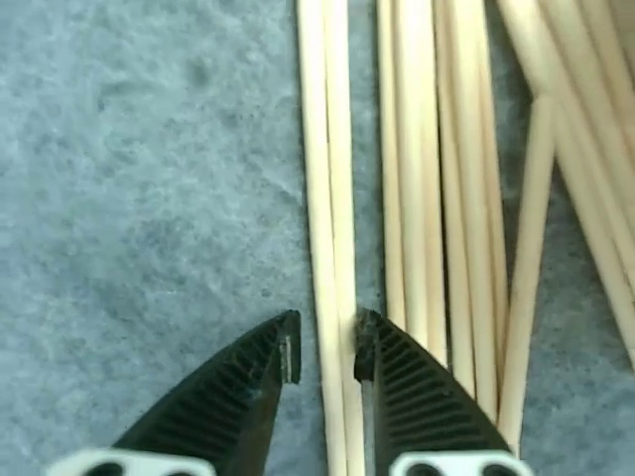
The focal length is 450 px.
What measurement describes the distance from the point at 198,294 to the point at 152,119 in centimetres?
4.6

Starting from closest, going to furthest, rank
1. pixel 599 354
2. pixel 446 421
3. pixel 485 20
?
pixel 446 421 → pixel 485 20 → pixel 599 354

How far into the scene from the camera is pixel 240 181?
0.11 meters

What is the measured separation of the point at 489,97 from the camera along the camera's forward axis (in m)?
0.10

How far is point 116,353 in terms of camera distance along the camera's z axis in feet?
0.41

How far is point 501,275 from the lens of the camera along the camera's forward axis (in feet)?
0.39

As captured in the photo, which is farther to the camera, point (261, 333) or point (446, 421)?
point (261, 333)

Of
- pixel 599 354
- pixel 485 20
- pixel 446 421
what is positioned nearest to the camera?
pixel 446 421

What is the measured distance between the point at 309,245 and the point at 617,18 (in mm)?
91

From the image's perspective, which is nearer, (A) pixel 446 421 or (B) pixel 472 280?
(A) pixel 446 421

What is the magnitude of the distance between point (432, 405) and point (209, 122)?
8.2cm

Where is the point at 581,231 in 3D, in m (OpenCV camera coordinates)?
(0.068, -0.002, 0.121)

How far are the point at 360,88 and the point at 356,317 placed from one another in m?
0.06

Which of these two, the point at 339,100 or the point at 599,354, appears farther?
the point at 599,354

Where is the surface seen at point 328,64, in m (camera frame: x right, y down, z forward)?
(0.000, -0.041, 0.105)

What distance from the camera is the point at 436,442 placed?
8.0cm

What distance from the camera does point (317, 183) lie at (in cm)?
11.1

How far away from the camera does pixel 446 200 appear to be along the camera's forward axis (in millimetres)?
114

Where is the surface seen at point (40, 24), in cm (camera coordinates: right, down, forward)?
(-6.7, -5.0, 10.3)

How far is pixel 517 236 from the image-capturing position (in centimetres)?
11.8

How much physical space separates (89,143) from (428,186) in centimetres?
8.3

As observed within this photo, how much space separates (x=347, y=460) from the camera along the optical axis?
5.27 inches

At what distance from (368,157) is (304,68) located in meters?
0.03
